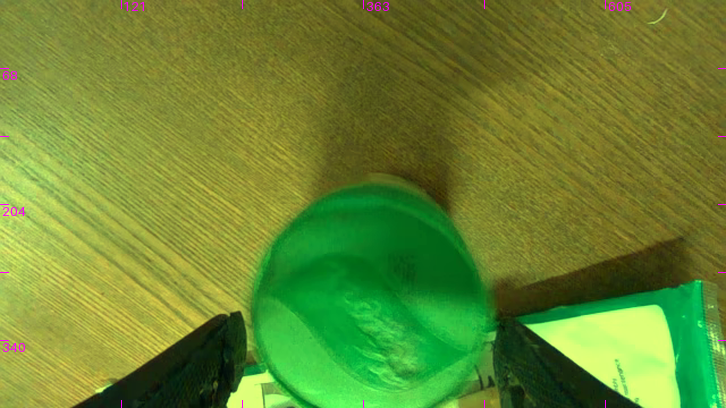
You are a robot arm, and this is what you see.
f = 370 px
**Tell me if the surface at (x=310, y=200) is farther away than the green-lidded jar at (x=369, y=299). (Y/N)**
Y

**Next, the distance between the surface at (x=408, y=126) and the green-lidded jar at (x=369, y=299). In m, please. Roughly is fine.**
0.10 m

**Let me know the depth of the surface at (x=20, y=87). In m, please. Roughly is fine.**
0.18 m

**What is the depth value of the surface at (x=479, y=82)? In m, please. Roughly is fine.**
0.17 m

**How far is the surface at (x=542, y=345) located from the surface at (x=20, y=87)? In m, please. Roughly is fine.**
0.25 m

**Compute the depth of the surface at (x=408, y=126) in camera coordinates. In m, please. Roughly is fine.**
0.17 m

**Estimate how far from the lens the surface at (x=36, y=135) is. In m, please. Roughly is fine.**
0.19 m

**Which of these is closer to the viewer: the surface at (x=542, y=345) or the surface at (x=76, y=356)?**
the surface at (x=542, y=345)

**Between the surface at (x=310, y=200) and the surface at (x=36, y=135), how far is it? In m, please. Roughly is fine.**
0.15 m

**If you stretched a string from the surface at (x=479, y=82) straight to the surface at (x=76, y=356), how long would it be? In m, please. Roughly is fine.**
0.26 m

